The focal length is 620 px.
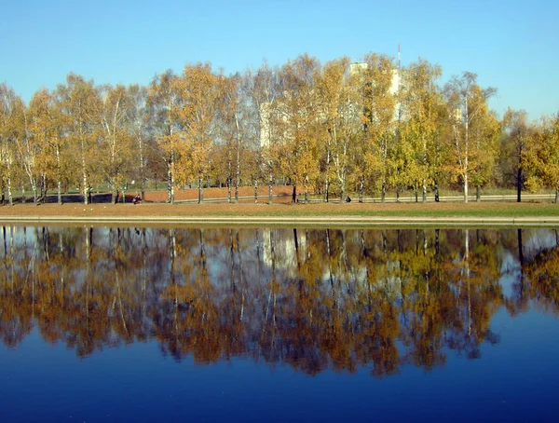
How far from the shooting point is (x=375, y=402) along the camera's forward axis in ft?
35.5

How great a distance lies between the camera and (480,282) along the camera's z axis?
2098cm

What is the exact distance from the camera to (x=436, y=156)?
5381 cm

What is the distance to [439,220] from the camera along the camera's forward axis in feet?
143

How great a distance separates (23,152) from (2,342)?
180 feet

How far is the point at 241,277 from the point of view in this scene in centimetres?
2323

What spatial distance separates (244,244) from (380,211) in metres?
17.0

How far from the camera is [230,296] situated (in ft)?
64.4

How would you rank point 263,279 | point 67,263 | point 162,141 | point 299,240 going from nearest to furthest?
point 263,279, point 67,263, point 299,240, point 162,141

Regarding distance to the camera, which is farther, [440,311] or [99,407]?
[440,311]

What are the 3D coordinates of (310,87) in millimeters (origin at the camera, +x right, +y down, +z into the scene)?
(2740, -10920, 54125)

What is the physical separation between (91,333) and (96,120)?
157 ft

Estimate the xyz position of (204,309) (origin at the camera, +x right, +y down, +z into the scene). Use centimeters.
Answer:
(-217, 284, 1784)

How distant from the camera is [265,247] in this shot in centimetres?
3172

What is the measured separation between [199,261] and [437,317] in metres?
13.1

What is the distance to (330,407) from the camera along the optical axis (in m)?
10.7

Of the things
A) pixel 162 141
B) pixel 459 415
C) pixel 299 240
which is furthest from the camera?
pixel 162 141

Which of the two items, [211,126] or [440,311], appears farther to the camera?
[211,126]

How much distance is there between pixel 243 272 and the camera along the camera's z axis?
24234mm

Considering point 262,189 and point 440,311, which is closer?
point 440,311

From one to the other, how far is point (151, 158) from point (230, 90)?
19.3m

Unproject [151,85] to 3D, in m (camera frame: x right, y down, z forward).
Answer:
(-12.00, -11.83, 57.75)

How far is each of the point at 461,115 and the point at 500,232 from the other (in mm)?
18842
